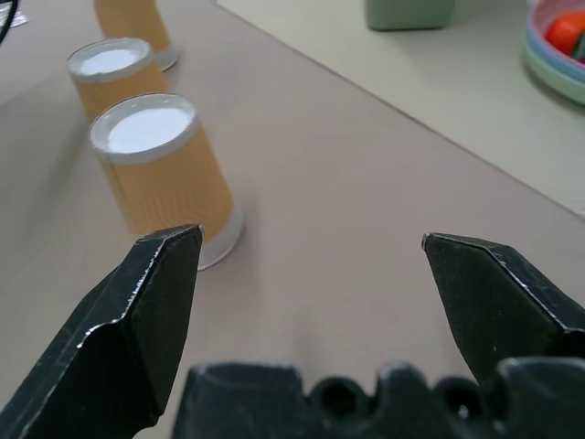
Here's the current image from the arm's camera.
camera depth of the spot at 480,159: 27 cm.
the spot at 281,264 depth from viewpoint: 22 cm.
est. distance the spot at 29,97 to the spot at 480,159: 43 cm.
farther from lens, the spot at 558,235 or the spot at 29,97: The spot at 29,97.
